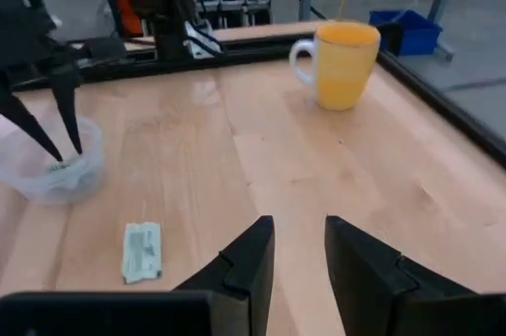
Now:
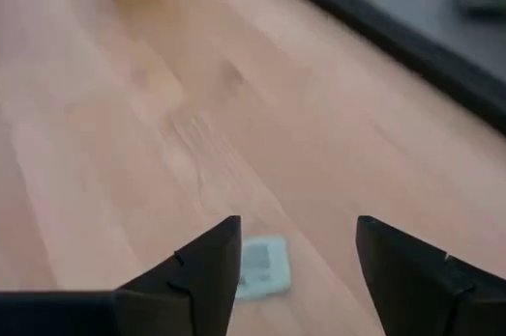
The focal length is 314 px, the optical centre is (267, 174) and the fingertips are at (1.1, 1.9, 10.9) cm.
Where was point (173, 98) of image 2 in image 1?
[375, 201]
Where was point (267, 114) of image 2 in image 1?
[456, 236]
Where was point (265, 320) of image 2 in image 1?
out of view
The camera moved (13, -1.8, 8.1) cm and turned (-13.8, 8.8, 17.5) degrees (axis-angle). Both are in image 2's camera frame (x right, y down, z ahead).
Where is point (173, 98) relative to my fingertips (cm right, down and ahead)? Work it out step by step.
In image 1: (375, 201)
Lens distortion: small
Corrected for the turn = (375, 201) rotated by (13.8, -8.8, -17.5) degrees = (317, 100)
Shift in x = 317 - 173 = 144 px
Pixels from centre = 317 - 267 = 50 px
Depth = (focal length × move right - pixels from centre × move ahead) / shift = (314 × 13 - 50 × 8.1) / 144 = (4082 - 405) / 144 = 3677 / 144 = 25.5 cm
Right of the camera = (x - centre x) × depth / focal length = (173 - 267) × 25.5 / 314 = -7.6 cm
Down from the camera = (y - centre y) × depth / focal length = (98 - 174) × 25.5 / 314 = -6.2 cm
Offset = (right, down, depth) - fingertips = (-7.6, -6.2, 25.5) - (1.1, 1.9, 10.9) = (-8.7, -8.1, 14.6) cm
Between the fingers? no
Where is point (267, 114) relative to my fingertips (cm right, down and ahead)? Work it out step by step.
In image 1: (456, 236)
Lens distortion: small
Corrected for the turn = (456, 236) rotated by (13.8, -8.8, -17.5) degrees = (394, 111)
Shift in x = 394 - 267 = 127 px
Pixels from centre = 394 - 267 = 127 px
Depth = (focal length × move right - pixels from centre × move ahead) / shift = (314 × 13 - 127 × 8.1) / 127 = (4082 - 1028.7) / 127 = 3053.3 / 127 = 24.0 cm
Right of the camera = (x - centre x) × depth / focal length = (267 - 267) × 24.0 / 314 = 0.0 cm
Down from the camera = (y - centre y) × depth / focal length = (114 - 174) × 24.0 / 314 = -4.6 cm
Offset = (right, down, depth) - fingertips = (0.0, -4.6, 24.0) - (1.1, 1.9, 10.9) = (-1.1, -6.5, 13.1) cm
Between the fingers? no
